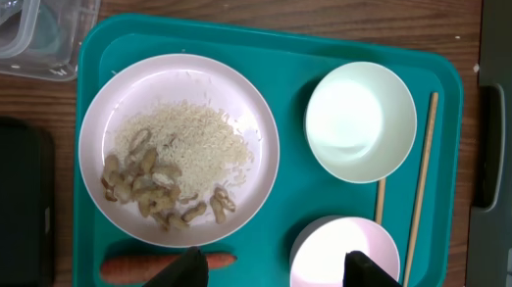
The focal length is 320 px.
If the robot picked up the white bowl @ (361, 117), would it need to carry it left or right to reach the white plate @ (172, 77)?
Left
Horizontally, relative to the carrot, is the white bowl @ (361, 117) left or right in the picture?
Right
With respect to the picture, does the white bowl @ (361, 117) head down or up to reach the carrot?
Down
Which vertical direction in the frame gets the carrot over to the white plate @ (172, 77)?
Up
